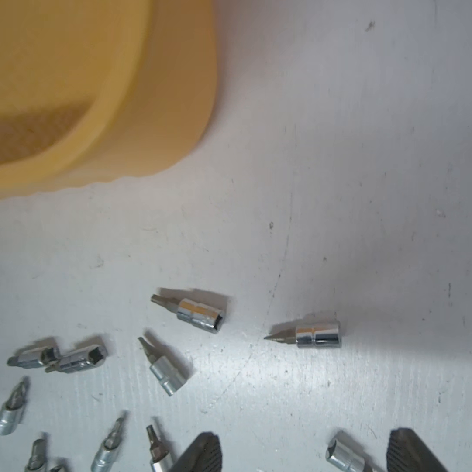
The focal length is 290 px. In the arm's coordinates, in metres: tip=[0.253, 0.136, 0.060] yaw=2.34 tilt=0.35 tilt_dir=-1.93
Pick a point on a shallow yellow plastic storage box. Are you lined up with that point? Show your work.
Shallow yellow plastic storage box: pixel (7, 97)
Going straight down, the gripper lands at: (302, 363)
Error right in the image ≈ -0.148 m
Error up in the image ≈ 0.119 m
Image right, in the arm's axes = (cos(yaw), sin(yaw)) = (cos(2.34), sin(2.34)) = (-0.696, 0.718)
Image up, in the arm's axes = (-sin(yaw), cos(yaw)) = (-0.718, -0.696)
Move = error right × image right + error up × image up = -0.148 × (-0.696, 0.718) + 0.119 × (-0.718, -0.696) = (0.018, -0.189) m
Goal = tip + move = (0.253, 0.136) + (0.018, -0.189) = (0.271, -0.053) m
Length of the move = √(0.018² + (-0.189)²) = 0.190 m
Lined up (within 0.02 m)? 0.190 ≥ 0.02, so no
